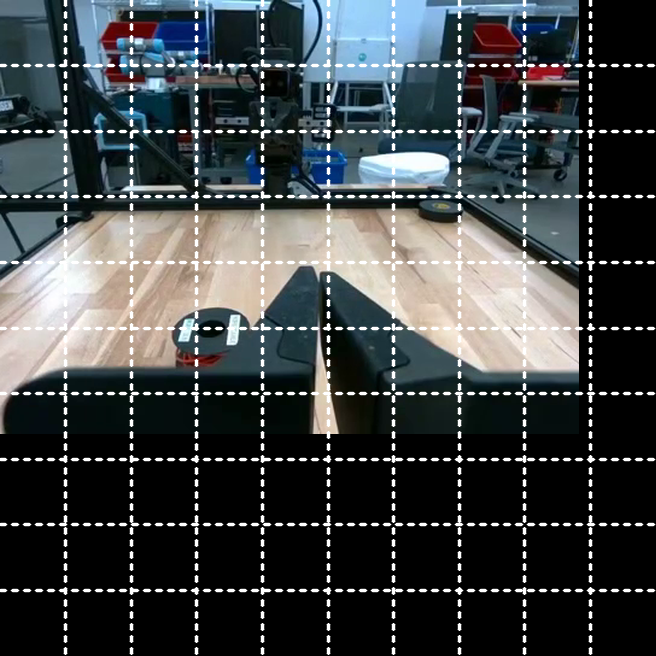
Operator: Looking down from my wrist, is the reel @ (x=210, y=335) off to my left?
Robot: yes
